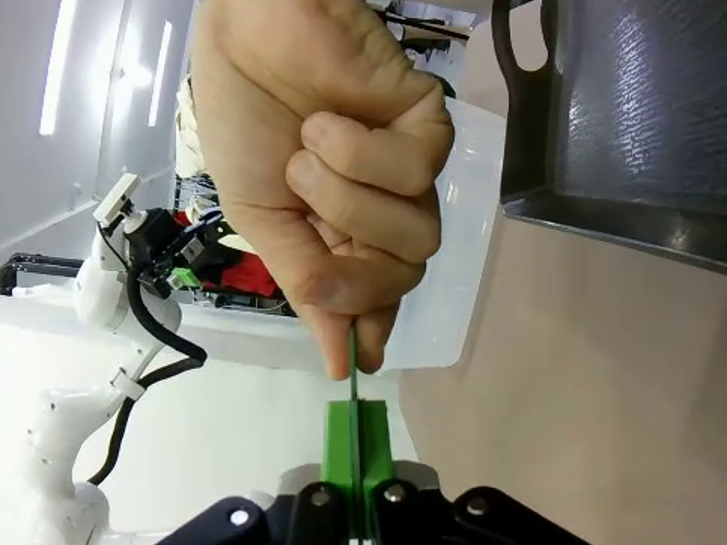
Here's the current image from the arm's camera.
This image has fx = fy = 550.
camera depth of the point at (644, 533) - 27 centimeters
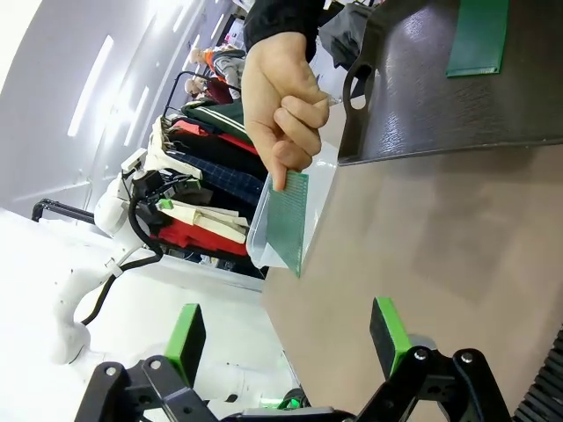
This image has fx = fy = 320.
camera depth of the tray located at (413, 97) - 35 centimeters
